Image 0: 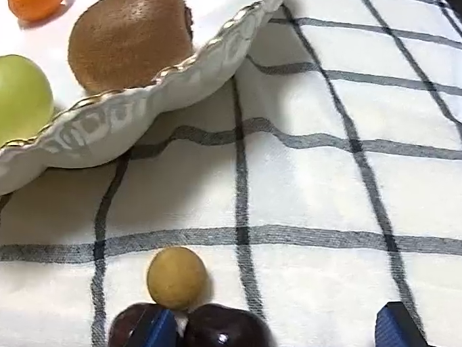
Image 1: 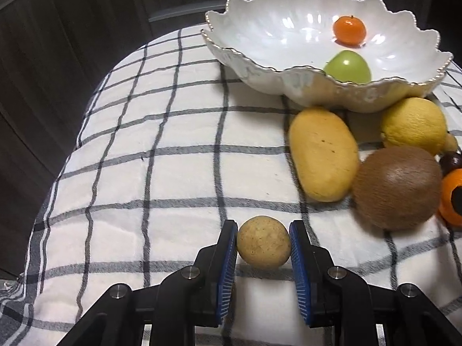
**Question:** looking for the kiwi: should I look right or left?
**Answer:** right

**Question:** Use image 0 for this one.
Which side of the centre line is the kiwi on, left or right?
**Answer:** left

